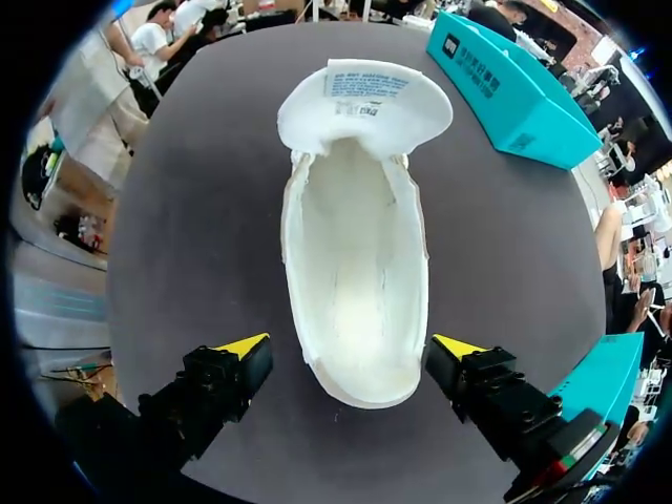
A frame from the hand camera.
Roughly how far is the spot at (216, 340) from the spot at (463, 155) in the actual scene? Approximately 38.4 centimeters.
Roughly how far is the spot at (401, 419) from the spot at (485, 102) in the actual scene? Approximately 47.4 centimeters.
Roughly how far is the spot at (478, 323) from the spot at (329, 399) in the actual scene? Approximately 17.9 centimeters.
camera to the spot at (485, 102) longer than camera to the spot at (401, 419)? yes
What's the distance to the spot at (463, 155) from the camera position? It's about 26.1 centimeters away.
